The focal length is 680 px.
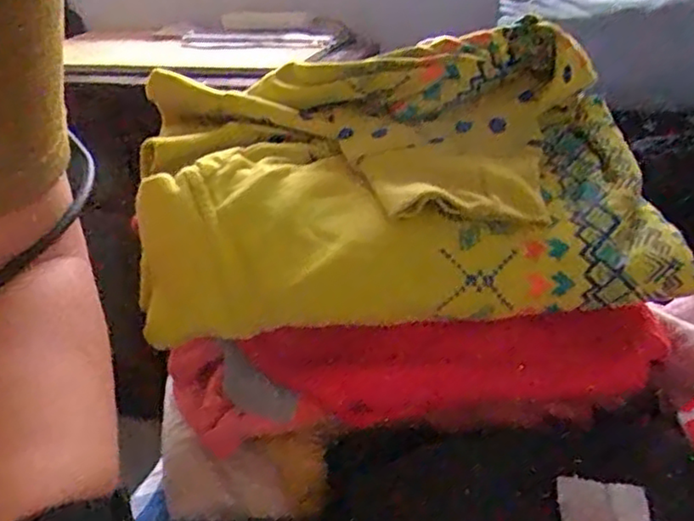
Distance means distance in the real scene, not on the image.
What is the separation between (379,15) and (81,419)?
1.422 m

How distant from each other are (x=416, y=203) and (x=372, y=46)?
1.258 metres

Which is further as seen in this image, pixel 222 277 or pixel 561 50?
pixel 561 50

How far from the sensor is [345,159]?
15.33 inches

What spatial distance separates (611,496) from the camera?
0.312m

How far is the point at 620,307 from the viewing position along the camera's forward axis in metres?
0.350

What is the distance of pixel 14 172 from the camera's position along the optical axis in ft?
0.836

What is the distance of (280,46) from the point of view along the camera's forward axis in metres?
1.354

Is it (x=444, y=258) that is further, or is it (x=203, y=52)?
(x=203, y=52)

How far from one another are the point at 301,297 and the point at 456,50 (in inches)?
7.66

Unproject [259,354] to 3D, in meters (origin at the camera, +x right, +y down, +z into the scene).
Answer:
(-0.048, 0.051, 0.368)

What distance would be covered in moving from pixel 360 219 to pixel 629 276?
136 millimetres

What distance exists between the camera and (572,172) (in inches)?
15.01

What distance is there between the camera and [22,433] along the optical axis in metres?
0.242

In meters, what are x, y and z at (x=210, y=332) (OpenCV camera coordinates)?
(-0.065, 0.034, 0.322)

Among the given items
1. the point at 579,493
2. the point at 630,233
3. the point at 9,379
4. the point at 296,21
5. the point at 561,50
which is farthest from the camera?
the point at 296,21

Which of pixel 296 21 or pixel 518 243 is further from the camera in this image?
pixel 296 21

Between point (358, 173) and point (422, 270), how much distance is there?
76 mm

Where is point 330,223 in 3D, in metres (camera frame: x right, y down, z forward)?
(-0.008, -0.018, 0.340)

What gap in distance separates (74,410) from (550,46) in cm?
34.0

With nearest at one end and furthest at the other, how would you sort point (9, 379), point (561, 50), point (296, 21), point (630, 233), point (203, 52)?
point (9, 379) → point (630, 233) → point (561, 50) → point (203, 52) → point (296, 21)

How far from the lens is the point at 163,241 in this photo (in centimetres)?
33.6

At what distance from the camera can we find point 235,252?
1.083 ft
